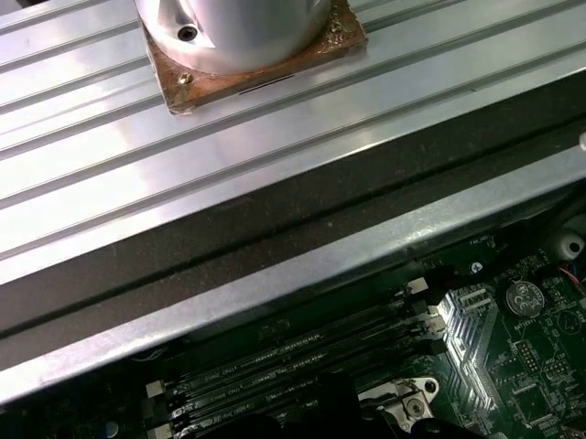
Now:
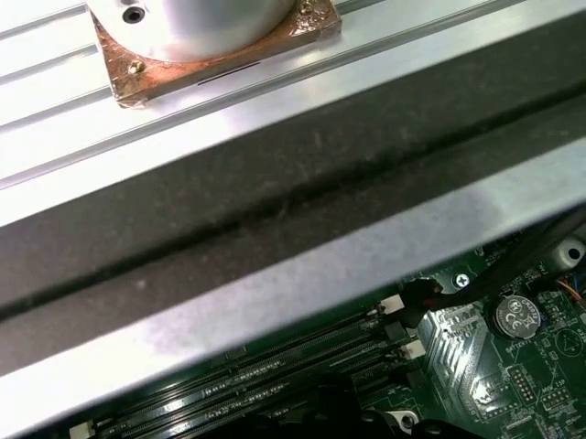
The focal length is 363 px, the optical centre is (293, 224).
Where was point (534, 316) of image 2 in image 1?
[539, 299]
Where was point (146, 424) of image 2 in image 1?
[204, 386]
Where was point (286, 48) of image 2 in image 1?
[318, 63]
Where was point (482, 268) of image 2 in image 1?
[494, 257]
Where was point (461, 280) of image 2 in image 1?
[476, 267]
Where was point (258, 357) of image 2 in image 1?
[300, 331]
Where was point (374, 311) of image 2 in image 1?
[401, 292]
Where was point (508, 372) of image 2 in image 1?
[516, 346]
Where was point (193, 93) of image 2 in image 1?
[235, 102]
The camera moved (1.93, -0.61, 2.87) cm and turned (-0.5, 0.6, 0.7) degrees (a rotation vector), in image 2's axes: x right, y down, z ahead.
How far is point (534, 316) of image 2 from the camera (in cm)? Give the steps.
In image 1: (539, 299)
Lens distortion: small
Without the rotation = (539, 299) rotated by (0.5, -0.6, -0.7) degrees = (534, 292)
Disparity in y = 292 - 316 = -24 px
Pixels from centre = 292 - 224 = 68 px
Depth = (focal length * move down - pixels from centre * move ahead) / disparity = (363 * (-0.61) - 68 * 2.87) / (-24) = (-221.43 - 195.16) / (-24) = -416.59 / (-24) = 17.4 cm
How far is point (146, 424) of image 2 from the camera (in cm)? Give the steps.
In image 1: (204, 386)
Lens distortion: small
Without the rotation = (204, 386) rotated by (0.5, -0.6, -0.7) degrees = (202, 384)
Disparity in x = 202 - 146 = 56 px
Pixels from centre = 202 - 293 = -91 px
Depth = (focal length * move right - pixels from centre * move ahead) / disparity = (363 * 1.93 - (-91) * 2.87) / 56 = (700.59 - (-261.17)) / 56 = 961.76 / 56 = 17.2 cm
